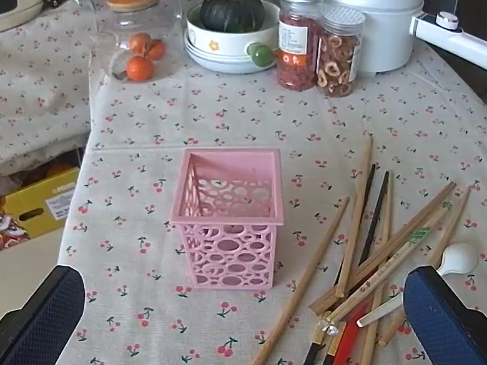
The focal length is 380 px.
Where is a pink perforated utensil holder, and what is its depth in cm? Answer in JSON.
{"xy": [242, 241], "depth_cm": 27.2}
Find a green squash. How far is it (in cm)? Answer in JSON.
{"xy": [235, 10], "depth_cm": 53.6}
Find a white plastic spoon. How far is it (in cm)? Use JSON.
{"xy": [461, 257], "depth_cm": 31.5}
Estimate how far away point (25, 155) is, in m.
0.64
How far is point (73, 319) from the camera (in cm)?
9.6
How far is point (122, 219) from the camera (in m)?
0.38
